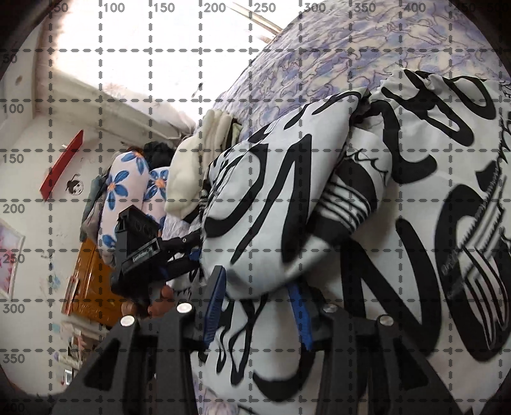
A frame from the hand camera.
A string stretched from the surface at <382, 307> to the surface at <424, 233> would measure 5.5 cm.
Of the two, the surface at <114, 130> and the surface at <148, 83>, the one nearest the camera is the surface at <148, 83>.
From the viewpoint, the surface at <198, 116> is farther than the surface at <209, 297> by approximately 127.5 cm.
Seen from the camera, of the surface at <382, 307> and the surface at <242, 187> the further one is the surface at <242, 187>.
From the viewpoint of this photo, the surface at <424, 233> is 9.1 cm away.
